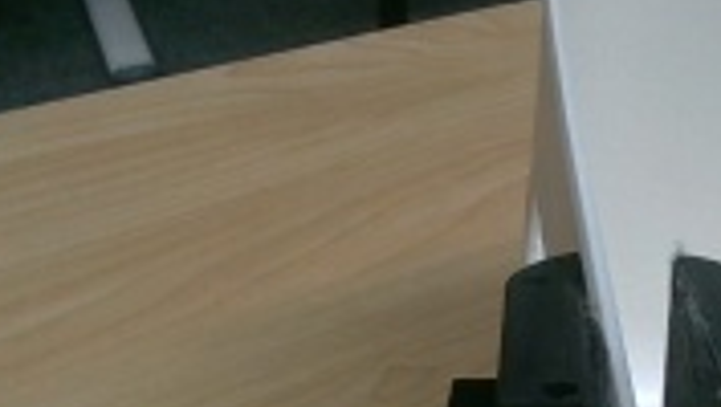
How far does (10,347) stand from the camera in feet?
0.946

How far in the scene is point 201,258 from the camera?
0.314 meters

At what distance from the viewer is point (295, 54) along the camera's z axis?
41.3 centimetres

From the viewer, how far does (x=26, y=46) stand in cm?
162.9

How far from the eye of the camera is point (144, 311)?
297 mm

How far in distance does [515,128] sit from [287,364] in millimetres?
147

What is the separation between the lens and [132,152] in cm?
36.4

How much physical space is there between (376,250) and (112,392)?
9.5cm

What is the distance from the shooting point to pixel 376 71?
1.320ft

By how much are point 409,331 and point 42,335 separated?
111mm

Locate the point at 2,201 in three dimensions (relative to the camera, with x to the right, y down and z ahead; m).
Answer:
(-0.122, 0.001, 0.344)

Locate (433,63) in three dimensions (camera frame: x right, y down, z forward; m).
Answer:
(0.035, -0.062, 0.405)

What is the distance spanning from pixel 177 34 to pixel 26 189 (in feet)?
4.396

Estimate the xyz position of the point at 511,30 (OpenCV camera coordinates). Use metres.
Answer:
(0.073, -0.082, 0.426)

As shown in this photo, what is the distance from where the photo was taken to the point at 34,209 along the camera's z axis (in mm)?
339

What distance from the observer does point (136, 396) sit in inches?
10.60
